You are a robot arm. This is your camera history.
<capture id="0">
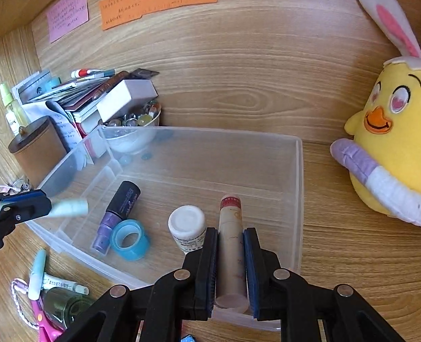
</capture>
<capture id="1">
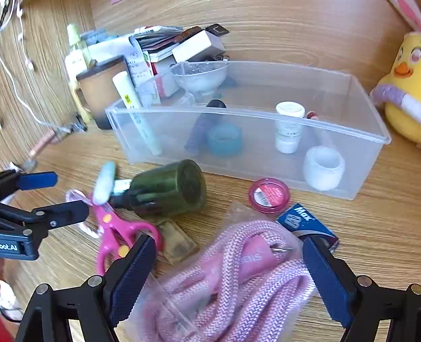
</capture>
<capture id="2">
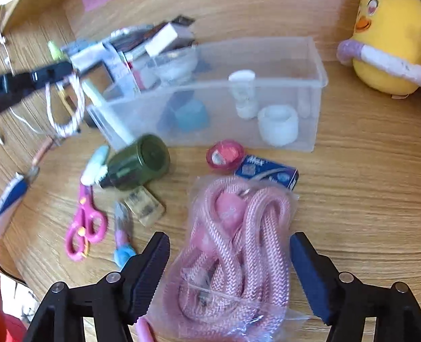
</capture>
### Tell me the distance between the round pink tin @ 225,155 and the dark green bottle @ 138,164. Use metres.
around 0.077 m

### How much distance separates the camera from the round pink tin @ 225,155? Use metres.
around 0.187 m

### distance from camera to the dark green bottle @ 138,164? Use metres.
around 0.168 m

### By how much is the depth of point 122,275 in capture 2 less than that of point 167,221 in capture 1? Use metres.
0.091 m

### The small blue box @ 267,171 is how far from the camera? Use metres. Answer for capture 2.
around 0.167 m

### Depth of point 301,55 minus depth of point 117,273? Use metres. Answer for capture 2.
around 0.163 m

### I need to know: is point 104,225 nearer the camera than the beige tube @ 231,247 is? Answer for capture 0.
no

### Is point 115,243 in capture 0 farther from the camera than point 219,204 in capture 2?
yes

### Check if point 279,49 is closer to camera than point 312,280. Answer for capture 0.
no

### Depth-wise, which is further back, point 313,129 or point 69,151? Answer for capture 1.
point 69,151

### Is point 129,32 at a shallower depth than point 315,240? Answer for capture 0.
no

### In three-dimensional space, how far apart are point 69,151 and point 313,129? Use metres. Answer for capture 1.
around 0.376 m

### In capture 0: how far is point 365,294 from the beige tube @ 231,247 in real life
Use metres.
around 0.145 m

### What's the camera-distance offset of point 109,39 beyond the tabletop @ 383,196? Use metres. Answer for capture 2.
around 0.169 m

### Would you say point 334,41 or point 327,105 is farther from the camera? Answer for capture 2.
point 334,41

